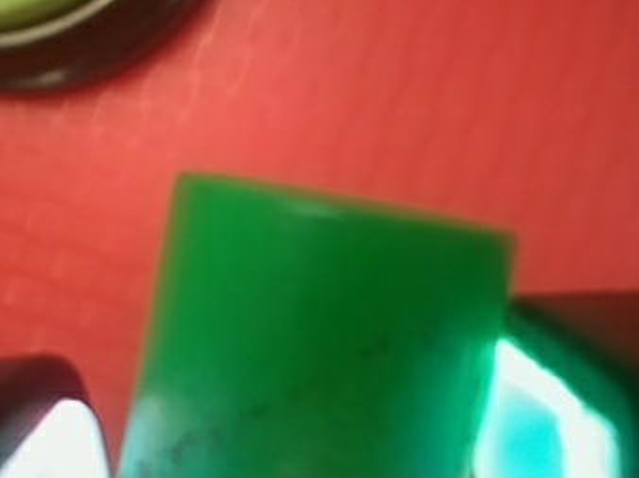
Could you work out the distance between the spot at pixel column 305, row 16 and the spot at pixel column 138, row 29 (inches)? 1.4
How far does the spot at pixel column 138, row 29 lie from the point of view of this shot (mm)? 113
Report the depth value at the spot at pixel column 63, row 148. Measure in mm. 127
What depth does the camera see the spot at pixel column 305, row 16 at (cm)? 12.7
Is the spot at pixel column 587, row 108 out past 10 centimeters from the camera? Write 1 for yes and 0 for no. 1
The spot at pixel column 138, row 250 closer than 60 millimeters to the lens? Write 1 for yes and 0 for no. 0
